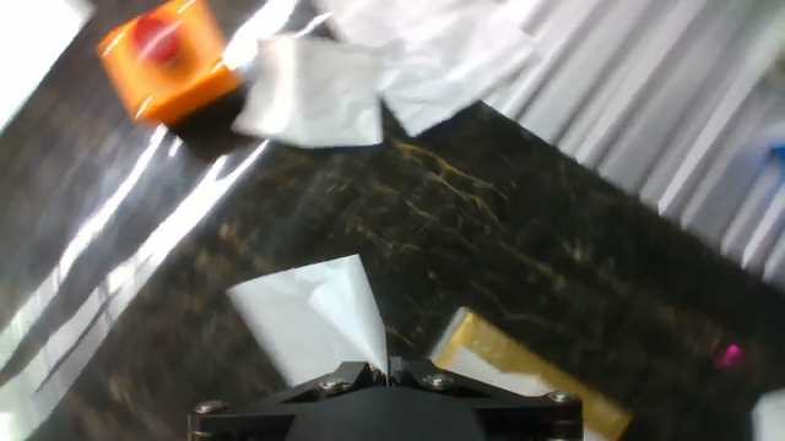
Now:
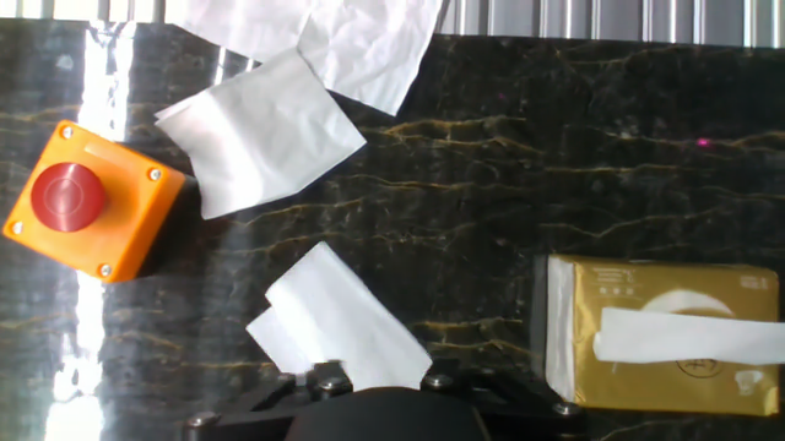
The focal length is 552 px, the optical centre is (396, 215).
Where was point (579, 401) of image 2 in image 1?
hidden
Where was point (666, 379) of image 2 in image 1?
hidden
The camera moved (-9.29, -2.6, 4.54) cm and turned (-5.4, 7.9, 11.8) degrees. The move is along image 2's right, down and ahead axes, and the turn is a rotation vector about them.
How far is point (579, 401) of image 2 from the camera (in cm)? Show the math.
Same point in image 1: hidden, so can't triangulate
Depth by eye ≈ 34.5 cm
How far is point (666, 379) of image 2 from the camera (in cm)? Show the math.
Same point in image 1: hidden, so can't triangulate
Depth by eye ≈ 34.6 cm
